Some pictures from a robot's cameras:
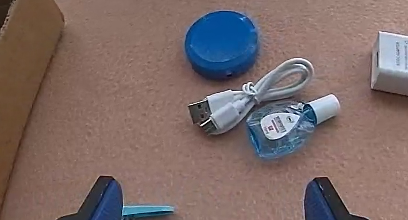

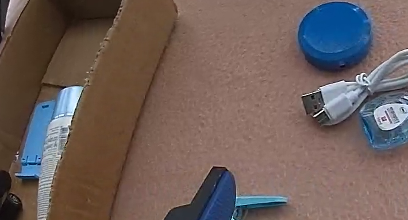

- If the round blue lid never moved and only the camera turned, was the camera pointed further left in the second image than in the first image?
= yes
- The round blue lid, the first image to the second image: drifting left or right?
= right
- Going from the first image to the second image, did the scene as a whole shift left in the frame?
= no
